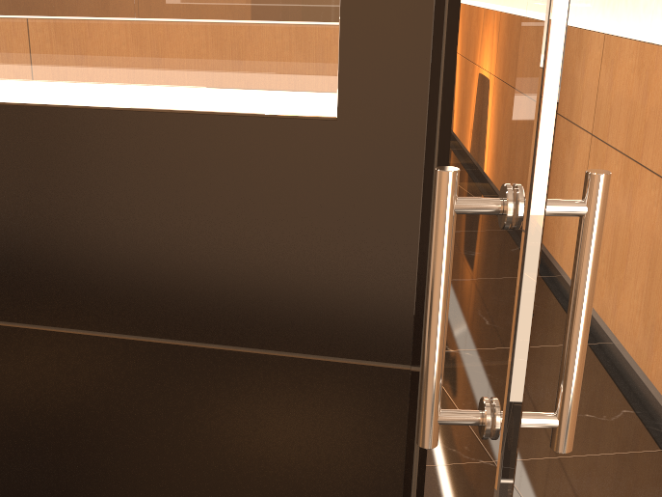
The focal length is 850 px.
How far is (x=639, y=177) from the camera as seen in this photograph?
3.93m

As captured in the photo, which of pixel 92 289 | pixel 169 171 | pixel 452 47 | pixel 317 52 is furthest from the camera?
pixel 92 289

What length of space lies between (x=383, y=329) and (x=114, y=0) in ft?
2.84

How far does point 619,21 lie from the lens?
4305 millimetres

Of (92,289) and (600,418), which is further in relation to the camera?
(600,418)

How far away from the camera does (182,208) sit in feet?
5.95

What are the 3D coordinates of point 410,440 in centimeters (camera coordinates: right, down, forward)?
(16, 40, 176)

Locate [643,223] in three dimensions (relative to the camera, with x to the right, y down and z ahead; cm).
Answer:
(138, -11, 386)

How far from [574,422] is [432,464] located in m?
0.50

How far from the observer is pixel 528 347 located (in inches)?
33.8

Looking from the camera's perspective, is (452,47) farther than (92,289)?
No

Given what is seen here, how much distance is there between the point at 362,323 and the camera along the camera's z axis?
181cm

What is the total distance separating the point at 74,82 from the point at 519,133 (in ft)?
3.94

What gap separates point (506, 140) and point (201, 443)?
51.3 inches

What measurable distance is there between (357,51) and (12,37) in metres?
0.73

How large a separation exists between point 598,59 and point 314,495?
11.1 feet

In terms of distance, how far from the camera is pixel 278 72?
5.57 feet

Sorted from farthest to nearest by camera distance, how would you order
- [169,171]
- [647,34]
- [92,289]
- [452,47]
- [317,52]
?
1. [647,34]
2. [92,289]
3. [169,171]
4. [317,52]
5. [452,47]

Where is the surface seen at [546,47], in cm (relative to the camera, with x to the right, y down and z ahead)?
(19, -18, 77)

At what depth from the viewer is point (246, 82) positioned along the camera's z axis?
5.62ft

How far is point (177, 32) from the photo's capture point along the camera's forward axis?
5.61 feet

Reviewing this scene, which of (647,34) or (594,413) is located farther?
(647,34)

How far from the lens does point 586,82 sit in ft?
15.7
